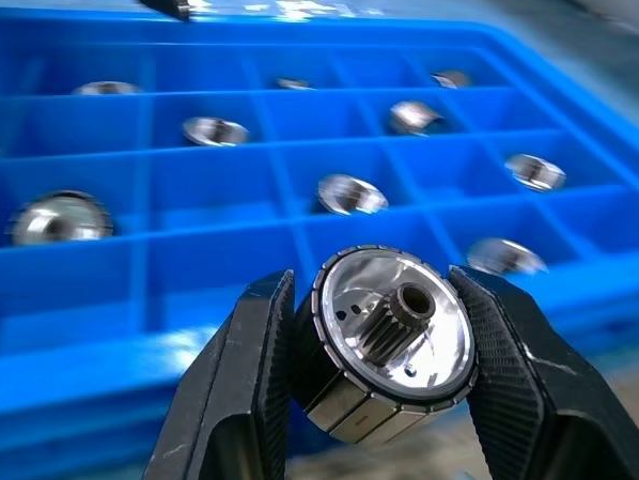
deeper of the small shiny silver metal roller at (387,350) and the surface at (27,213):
surface at (27,213)
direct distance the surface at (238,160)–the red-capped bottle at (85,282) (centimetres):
not in view
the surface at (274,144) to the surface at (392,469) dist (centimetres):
13.8
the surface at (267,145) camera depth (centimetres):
19.0
